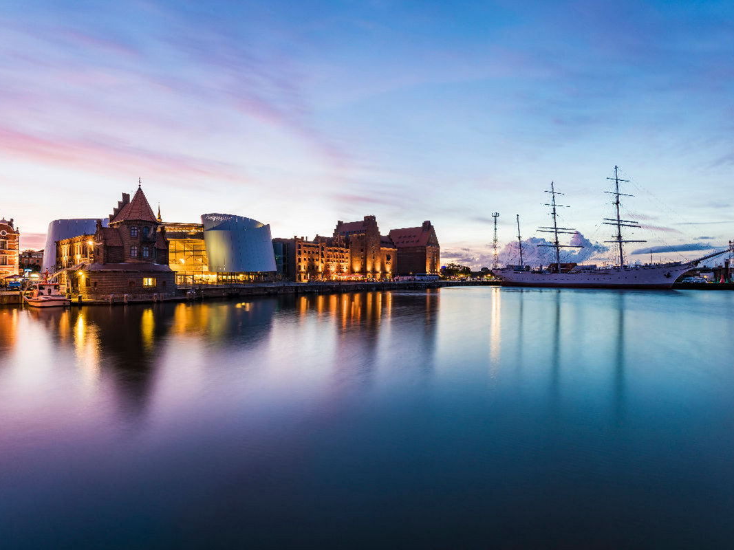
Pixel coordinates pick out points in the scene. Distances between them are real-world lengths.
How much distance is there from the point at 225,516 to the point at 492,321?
39981 mm

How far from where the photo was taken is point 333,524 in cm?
757

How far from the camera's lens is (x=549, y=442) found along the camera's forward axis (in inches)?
461

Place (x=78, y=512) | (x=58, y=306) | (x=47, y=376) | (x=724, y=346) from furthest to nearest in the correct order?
1. (x=58, y=306)
2. (x=724, y=346)
3. (x=47, y=376)
4. (x=78, y=512)

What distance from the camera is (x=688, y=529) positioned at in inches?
304

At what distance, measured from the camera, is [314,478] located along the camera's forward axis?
9285 millimetres

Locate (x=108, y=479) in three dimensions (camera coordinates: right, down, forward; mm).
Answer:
(-5869, 4648, 9001)

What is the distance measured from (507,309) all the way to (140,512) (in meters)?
57.2

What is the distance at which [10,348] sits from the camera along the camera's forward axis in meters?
23.9

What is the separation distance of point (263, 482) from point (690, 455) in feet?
36.2

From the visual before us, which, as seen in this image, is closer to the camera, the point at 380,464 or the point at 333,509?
the point at 333,509

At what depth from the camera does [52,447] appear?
10.6m

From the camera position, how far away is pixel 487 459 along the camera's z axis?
10.5 meters

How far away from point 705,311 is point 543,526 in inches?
2488

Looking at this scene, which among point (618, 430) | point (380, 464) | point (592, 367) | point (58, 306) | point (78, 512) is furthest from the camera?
point (58, 306)

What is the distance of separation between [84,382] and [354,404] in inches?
472

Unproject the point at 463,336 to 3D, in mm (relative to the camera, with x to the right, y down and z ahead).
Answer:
(7652, 4954, 32759)

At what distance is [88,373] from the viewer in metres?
18.6

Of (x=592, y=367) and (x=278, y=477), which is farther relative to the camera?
(x=592, y=367)

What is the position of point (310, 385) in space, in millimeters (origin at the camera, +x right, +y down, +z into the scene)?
(-2487, 4850, 17698)

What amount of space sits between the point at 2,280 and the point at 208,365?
71.1m

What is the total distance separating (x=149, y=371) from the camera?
19393mm

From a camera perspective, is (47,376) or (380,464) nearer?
(380,464)
